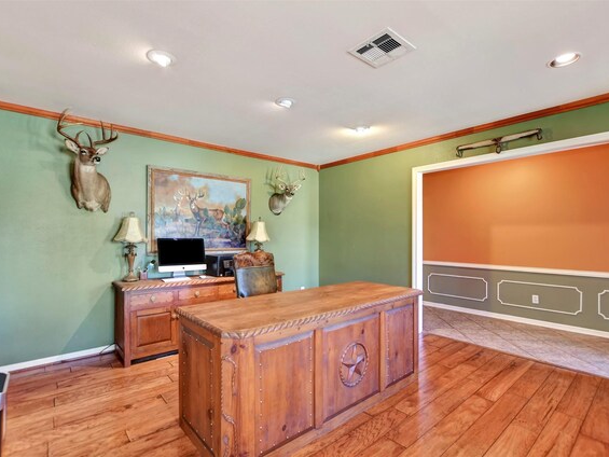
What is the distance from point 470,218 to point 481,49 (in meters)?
3.60

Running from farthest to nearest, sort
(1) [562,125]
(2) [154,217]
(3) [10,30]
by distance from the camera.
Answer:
(2) [154,217] > (1) [562,125] > (3) [10,30]

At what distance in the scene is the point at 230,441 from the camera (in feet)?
5.19

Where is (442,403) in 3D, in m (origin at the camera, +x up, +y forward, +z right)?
(-1.34, 2.37, 1.05)

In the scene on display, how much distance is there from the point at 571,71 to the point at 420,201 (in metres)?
2.01

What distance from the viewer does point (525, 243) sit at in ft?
14.9

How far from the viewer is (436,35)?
1.89 m

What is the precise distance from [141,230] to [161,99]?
153 cm

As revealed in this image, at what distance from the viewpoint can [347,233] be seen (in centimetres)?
504

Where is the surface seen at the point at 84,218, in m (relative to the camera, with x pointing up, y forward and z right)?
(0.11, 3.27, -2.33)

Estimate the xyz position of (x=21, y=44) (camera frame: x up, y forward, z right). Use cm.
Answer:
(118, 198, -182)

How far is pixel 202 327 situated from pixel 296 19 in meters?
1.80

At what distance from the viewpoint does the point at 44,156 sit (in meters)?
3.06

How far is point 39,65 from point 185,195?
1917 millimetres

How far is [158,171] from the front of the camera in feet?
12.3

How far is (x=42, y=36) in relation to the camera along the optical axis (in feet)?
6.21

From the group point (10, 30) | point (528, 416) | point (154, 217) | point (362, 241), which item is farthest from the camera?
point (362, 241)

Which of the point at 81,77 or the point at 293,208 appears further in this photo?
the point at 293,208

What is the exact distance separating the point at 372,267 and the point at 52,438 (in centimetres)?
382

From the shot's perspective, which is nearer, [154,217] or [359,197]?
[154,217]

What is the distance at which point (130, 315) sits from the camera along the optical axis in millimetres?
3077

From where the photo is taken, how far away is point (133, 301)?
3091mm
